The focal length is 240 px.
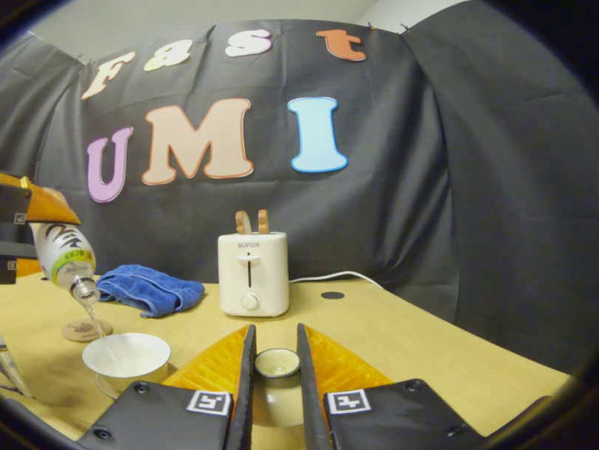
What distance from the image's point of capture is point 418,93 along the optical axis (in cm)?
62.9

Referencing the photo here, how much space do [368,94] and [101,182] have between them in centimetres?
104.9

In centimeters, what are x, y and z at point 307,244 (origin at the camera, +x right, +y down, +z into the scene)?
(2.3, 6.3, 68.6)

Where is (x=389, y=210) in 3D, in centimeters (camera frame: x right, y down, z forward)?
(26.2, -4.9, 64.7)

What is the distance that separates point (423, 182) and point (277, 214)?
452 millimetres

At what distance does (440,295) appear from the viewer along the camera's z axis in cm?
59.3

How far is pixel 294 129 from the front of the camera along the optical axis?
2.372ft

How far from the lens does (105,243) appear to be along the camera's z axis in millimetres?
652

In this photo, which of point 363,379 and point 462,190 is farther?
point 462,190

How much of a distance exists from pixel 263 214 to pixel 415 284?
1.687ft

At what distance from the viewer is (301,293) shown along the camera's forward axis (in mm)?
586

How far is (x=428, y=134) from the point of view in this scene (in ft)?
1.98

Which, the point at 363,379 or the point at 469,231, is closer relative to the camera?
the point at 363,379

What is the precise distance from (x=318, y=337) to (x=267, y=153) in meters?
0.69

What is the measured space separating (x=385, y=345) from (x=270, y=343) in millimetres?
167

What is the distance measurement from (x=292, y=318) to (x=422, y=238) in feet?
1.50

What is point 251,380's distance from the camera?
82 millimetres

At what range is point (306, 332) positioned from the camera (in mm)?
127

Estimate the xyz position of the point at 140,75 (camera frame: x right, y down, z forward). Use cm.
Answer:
(-67.7, -76.8, 66.4)

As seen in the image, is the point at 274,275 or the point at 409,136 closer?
the point at 274,275

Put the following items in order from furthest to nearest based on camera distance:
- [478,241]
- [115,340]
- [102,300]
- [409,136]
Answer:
[409,136]
[478,241]
[102,300]
[115,340]

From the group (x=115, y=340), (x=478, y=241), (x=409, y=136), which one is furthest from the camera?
(x=409, y=136)

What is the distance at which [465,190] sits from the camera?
1.730 feet
